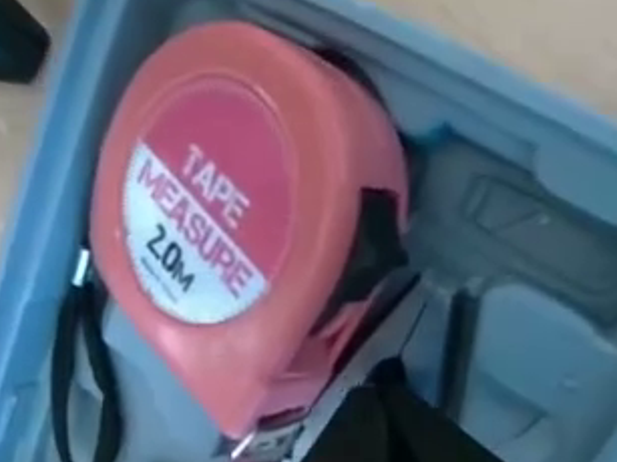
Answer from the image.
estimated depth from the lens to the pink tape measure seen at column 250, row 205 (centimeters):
10.3
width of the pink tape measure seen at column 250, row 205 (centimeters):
5.5
